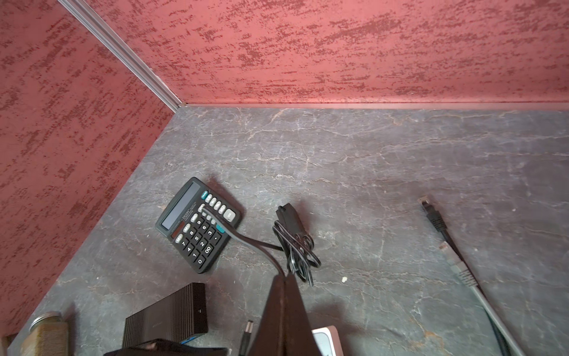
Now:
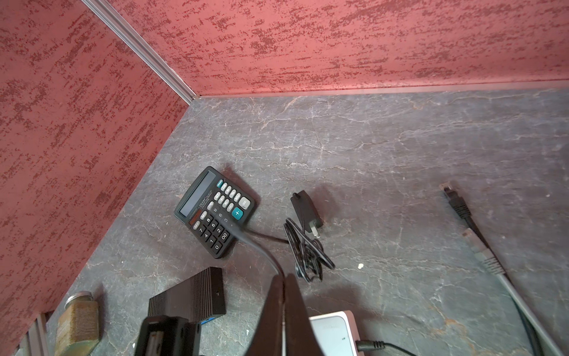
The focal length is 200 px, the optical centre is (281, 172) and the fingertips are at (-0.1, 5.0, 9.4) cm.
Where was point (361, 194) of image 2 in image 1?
[345, 207]
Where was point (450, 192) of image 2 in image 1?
[428, 206]
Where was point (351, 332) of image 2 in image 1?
[335, 349]
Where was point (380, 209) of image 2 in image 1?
[363, 222]
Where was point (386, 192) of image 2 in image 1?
[369, 205]
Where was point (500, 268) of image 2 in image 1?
[474, 280]
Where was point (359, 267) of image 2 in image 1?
[342, 280]
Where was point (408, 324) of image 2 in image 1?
[389, 338]
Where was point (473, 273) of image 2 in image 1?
[449, 285]
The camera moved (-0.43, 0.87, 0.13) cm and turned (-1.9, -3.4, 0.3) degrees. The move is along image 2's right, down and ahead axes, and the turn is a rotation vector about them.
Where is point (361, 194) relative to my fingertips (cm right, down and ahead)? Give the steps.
In image 1: (345, 207)
Lens distortion: small
With the camera's turn undone = (345, 207) rotated by (1.9, 3.4, -0.3) degrees = (358, 200)
Parallax in y = 200 - 194 = 6 px, too small to triangulate
Estimated depth ≈ 30.1 cm
Right of the camera ≈ 12.1 cm
Down from the camera ≈ 3.0 cm
From the fingertips = (right, down, depth) - fingertips = (12.1, 3.0, 30.1) - (-0.1, 5.0, 9.4) = (12.2, -2.0, 20.7) cm
Between the fingers? no
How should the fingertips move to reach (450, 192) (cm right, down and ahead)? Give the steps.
In image 1: (428, 206)
Lens distortion: small
With the camera's turn undone = (428, 206) rotated by (1.9, 3.4, -0.3) degrees = (446, 200)
Parallax in y = 200 - 192 = 8 px, too small to triangulate
Estimated depth ≈ 24.4 cm
Right of the camera ≈ 20.7 cm
Down from the camera ≈ 2.3 cm
From the fingertips = (right, down, depth) - fingertips = (20.7, 2.3, 24.4) - (-0.1, 5.0, 9.4) = (20.8, -2.7, 15.0) cm
Between the fingers? no
